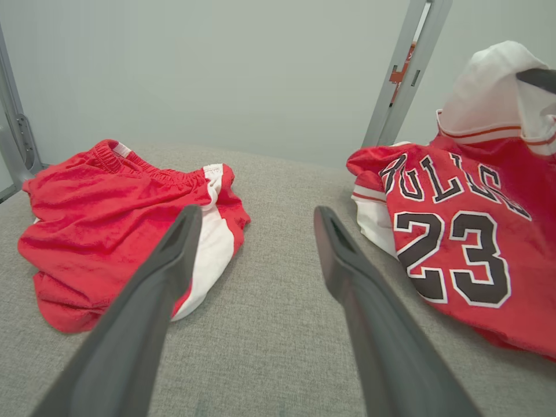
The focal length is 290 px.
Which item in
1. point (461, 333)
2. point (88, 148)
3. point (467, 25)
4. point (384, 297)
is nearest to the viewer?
point (384, 297)

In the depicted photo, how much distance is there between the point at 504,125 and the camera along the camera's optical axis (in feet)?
0.894

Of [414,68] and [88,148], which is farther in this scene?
[88,148]

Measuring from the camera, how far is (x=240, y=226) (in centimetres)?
27.3

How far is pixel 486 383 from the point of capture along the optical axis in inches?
8.03

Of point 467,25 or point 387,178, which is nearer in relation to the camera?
point 387,178

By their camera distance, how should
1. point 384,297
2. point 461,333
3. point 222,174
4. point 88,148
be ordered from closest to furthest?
point 384,297 < point 461,333 < point 222,174 < point 88,148

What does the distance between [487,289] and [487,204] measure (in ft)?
0.246

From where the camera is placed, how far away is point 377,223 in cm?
31.0

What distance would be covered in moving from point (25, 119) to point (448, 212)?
1030mm

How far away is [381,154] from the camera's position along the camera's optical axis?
0.326 meters

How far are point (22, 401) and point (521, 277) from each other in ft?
1.149

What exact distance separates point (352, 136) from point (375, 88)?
12.2cm

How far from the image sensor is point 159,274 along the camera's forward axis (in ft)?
0.235

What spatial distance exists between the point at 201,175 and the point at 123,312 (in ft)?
0.827

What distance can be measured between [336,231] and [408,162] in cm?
25.0

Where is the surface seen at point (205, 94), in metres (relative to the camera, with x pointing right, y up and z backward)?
(-0.178, 0.283, -0.680)

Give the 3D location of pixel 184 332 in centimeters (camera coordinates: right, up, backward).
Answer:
(-6.5, -8.6, -19.2)

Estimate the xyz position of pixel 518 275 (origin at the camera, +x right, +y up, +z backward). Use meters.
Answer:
(0.185, -0.052, -0.233)

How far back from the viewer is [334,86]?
661 mm

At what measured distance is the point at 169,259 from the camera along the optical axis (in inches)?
2.99

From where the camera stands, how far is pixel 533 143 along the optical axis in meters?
0.253

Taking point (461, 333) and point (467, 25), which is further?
point (467, 25)
